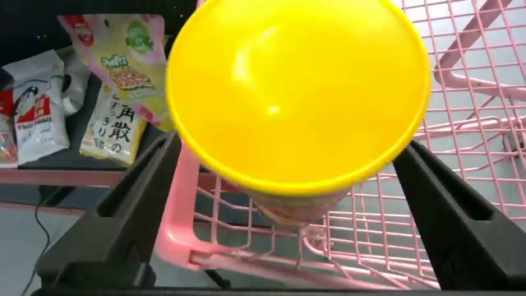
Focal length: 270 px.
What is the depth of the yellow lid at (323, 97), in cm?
6.6
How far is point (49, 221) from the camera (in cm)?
113.7
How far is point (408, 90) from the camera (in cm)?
6.4
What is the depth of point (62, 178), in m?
0.55
